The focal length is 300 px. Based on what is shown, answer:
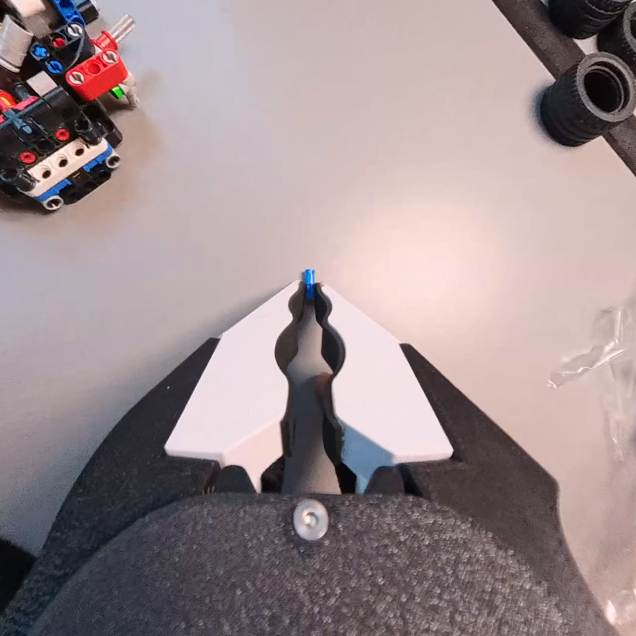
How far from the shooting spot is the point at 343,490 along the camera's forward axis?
5.99 inches

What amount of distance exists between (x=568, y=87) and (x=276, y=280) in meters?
0.198

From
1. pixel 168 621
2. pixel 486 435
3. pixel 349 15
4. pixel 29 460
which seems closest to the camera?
pixel 168 621

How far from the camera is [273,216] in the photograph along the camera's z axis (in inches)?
6.06

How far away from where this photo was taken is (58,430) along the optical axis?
13.2cm

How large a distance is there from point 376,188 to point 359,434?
14.0 cm

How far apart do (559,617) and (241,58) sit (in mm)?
225

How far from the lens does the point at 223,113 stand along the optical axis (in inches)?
5.99

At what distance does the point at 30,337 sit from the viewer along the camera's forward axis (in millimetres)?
132

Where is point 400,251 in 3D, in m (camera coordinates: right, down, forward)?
(0.046, -0.037, 0.165)

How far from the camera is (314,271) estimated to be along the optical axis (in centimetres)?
15.6

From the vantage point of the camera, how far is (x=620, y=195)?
193 mm

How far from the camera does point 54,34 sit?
0.374ft

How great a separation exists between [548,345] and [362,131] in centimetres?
16.5

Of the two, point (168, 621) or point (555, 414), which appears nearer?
point (168, 621)

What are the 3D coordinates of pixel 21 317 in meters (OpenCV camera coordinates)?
(-0.134, -0.001, 0.132)
